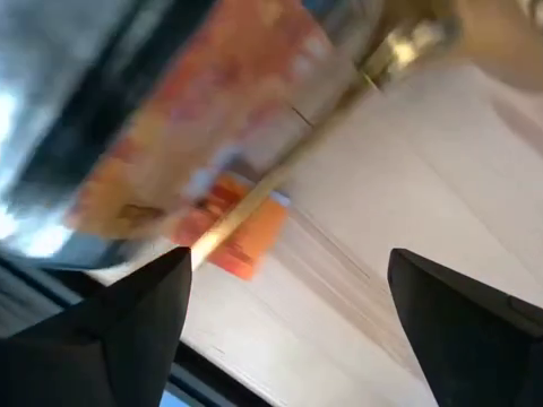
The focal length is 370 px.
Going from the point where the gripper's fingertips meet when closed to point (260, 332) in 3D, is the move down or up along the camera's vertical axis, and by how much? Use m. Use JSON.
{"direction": "down", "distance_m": 0.045}

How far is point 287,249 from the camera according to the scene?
0.159 metres

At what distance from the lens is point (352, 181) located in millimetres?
145

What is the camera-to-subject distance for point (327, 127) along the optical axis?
0.137 m

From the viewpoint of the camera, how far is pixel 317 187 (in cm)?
14.7

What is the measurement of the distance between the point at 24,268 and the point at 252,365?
117 millimetres

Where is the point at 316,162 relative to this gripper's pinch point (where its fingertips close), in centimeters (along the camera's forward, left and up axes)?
(3.3, -1.0, 3.4)

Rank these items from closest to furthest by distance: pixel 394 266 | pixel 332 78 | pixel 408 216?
pixel 394 266
pixel 332 78
pixel 408 216

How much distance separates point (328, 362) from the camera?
184 mm

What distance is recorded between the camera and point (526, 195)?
0.472 ft

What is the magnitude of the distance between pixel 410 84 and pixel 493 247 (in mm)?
77

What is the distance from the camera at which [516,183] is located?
0.142 metres

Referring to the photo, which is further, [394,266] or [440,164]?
[440,164]

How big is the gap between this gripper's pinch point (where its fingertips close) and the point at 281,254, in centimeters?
5.1

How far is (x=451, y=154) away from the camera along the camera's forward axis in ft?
0.456

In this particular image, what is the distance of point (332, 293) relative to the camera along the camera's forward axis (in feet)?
0.547

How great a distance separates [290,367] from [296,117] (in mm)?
126

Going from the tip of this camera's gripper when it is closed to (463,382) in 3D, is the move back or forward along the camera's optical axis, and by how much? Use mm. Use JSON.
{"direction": "back", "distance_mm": 34}

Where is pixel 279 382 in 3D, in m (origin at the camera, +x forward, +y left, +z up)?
(0.192, -0.004, -0.093)

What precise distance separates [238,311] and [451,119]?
122 mm

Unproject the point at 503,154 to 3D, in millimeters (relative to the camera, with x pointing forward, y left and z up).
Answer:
(138, -86, 18)

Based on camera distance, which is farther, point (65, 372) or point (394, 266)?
point (394, 266)

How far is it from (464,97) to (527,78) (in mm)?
20

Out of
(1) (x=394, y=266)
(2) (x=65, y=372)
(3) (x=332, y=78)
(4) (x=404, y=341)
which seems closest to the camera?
(2) (x=65, y=372)

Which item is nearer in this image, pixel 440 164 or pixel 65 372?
pixel 65 372

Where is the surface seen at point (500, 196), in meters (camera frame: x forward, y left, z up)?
(0.145, -0.089, 0.003)
